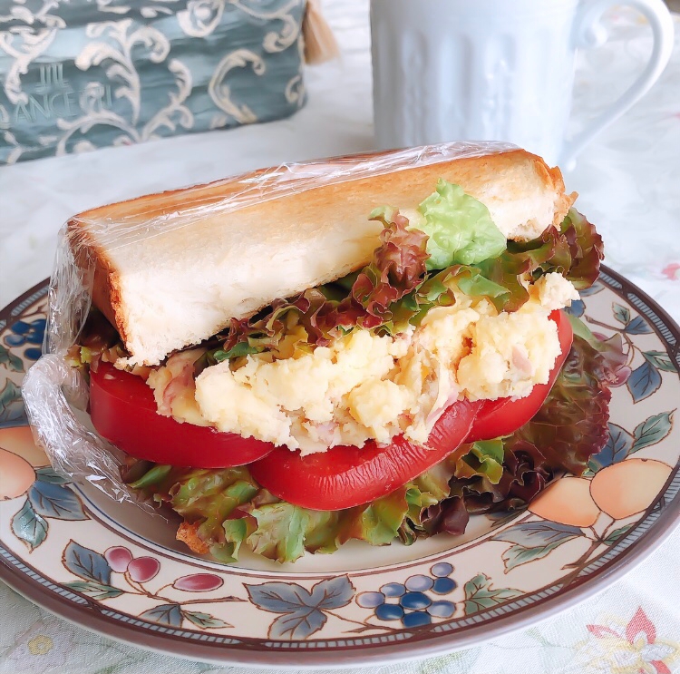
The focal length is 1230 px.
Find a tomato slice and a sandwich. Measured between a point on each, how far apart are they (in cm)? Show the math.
Tomato slice: pixel (361, 465), depth ≈ 30.4 cm
Sandwich: pixel (343, 346), depth ≈ 29.4 cm
Offset across the image ≈ 3.0 cm
Depth offset = 30.4 - 29.4 = 1.0 cm
Distance = √(offset across the image² + depth offset²) = √(3.0² + 1.0²) = 3.2 cm
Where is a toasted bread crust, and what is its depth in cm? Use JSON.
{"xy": [281, 229], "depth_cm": 30.2}
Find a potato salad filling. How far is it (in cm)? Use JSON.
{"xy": [376, 375], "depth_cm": 29.7}
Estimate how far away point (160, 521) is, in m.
0.32
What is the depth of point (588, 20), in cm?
42.4
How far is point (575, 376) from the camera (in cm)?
34.4
